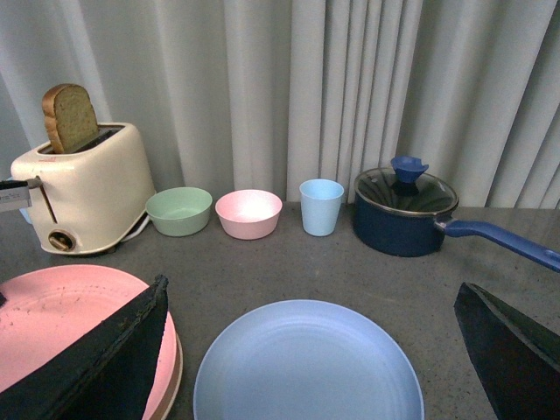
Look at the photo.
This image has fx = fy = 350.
1. where's the pink plate at pixel (55, 304) from the tool tip, lateral vertical and depth
In cm, please.
Move 28.7 cm left, 24.0 cm down and 23.7 cm forward.
